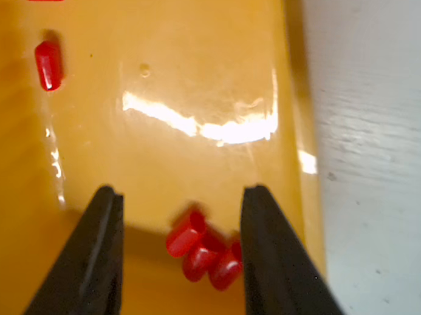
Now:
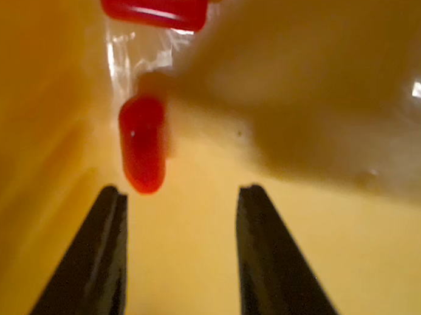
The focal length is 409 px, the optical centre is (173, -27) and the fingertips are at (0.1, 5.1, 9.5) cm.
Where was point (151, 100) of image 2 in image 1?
[51, 40]
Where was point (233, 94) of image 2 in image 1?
[84, 33]
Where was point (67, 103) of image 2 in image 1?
[9, 46]
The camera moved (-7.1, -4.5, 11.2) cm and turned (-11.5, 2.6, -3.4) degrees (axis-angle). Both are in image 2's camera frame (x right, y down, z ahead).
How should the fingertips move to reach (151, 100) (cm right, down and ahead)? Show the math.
In image 1: (51, 40)
Lens distortion: small
With the camera's turn undone = (51, 40) rotated by (11.5, -2.6, 3.4) degrees = (31, -50)
Shift in y = -50 - 100 = -150 px
Pixels from centre = -50 - (-27) = -23 px
Depth = (focal length * move down - pixels from centre * move ahead) / shift = (409 * (-4.5) - (-23) * 11.2) / (-150) = (-1840.5 - (-257.6)) / (-150) = -1582.9 / (-150) = 10.6 cm
Right of the camera: about -0.6 cm
Down from the camera: about 3.0 cm
Offset = (right, down, depth) - fingertips = (-0.6, 3.0, 10.6) - (0.1, 5.1, 9.5) = (-0.7, -2.1, 1.1) cm
Between the fingers? no
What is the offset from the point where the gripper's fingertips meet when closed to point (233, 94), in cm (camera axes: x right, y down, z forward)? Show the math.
In image 1: (84, 33)
Lens distortion: small
With the camera's turn undone = (84, 33) rotated by (11.5, -2.6, 3.4) degrees = (64, -55)
Shift in x = 64 - 233 = -169 px
Pixels from centre = 64 - 173 = -109 px
Depth = (focal length * move right - pixels from centre * move ahead) / shift = (409 * (-7.1) - (-109) * 11.2) / (-169) = (-2903.9 - (-1220.8)) / (-169) = -1683.1 / (-169) = 10.0 cm
Right of the camera: about 1.5 cm
Down from the camera: about 2.7 cm
Offset = (right, down, depth) - fingertips = (1.5, 2.7, 10.0) - (0.1, 5.1, 9.5) = (1.4, -2.4, 0.5) cm
Between the fingers? no
